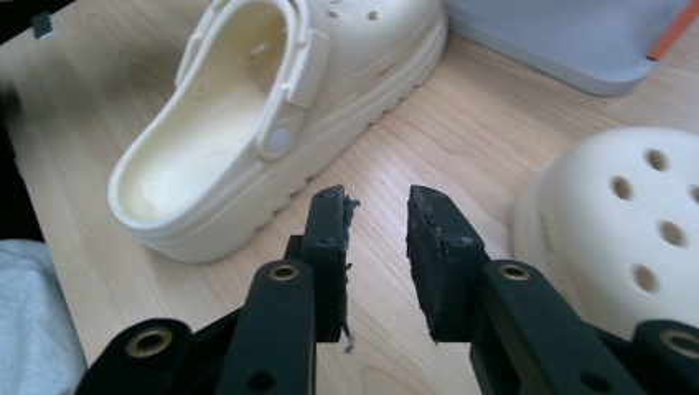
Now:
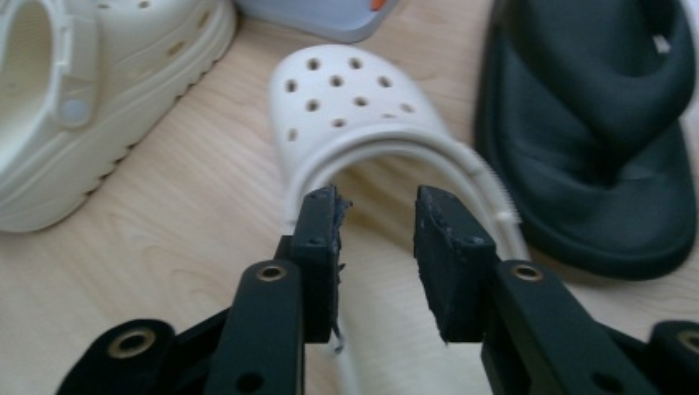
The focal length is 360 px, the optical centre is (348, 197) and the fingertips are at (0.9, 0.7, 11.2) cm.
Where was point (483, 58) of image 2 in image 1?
out of view
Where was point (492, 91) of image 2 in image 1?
out of view
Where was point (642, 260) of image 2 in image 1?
out of view
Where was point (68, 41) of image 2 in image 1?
[301, 61]
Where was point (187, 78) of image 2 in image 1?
[385, 104]
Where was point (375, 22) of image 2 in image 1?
[646, 76]
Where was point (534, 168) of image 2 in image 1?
out of view
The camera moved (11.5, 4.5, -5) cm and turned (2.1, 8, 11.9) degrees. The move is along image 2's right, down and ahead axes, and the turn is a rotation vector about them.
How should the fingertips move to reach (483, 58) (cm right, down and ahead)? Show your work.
In image 1: out of view, so can't triangulate
Depth by eye ≈ 25.6 cm
Right of the camera ≈ 9.7 cm
Down from the camera ≈ -10.0 cm
Offset = (right, down, depth) - fingertips = (9.7, -10.0, 25.6) - (0.9, 0.7, 11.2) = (8.8, -10.7, 14.4) cm
Would the fingertips close on that exact spot? no
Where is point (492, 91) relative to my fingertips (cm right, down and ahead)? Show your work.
In image 1: out of view, so can't triangulate
Depth by eye ≈ 22.7 cm
Right of the camera = (x - centre x) × depth / focal length = (492 - 348) × 22.7 / 360 = 9.1 cm
Down from the camera = (y - centre y) × depth / focal length = (91 - 197) × 22.7 / 360 = -6.7 cm
Offset = (right, down, depth) - fingertips = (9.1, -6.7, 22.7) - (0.9, 0.7, 11.2) = (8.2, -7.4, 11.5) cm
Would the fingertips close on that exact spot? no
